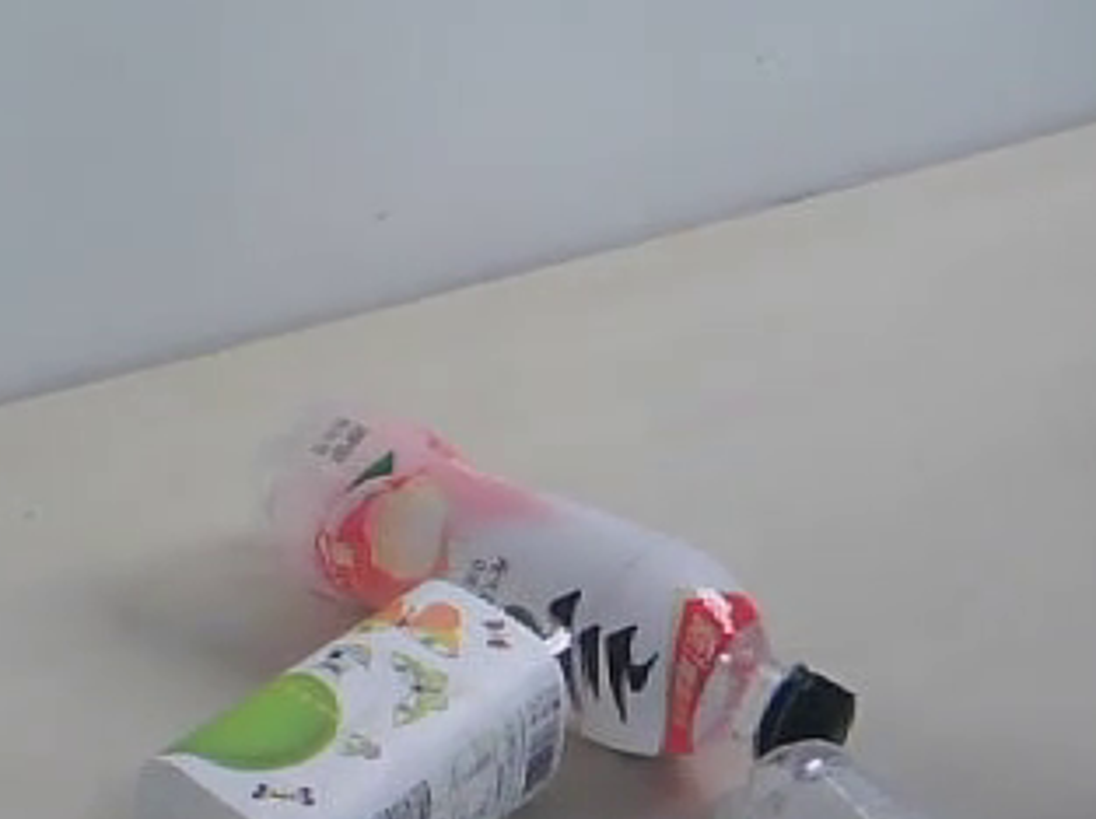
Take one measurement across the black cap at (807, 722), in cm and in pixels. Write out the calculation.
True span ≈ 2.7 cm
Edge pixels: (767, 704), (847, 740)
Span in pixels = sqrt((847 - 767)^2 + (740 - 704)^2) = 88 px
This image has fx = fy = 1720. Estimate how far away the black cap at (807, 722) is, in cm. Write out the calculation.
Depth = focal length * true span / span in pixels = 1720 * 2.7 / 88 = 52.8 cm
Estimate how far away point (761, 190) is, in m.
0.86
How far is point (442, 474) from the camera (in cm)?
55.5
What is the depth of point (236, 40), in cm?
66.4
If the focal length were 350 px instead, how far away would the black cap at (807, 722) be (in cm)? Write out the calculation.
Depth = focal length * true span / span in pixels = 350 * 2.7 / 88 = 10.7 cm
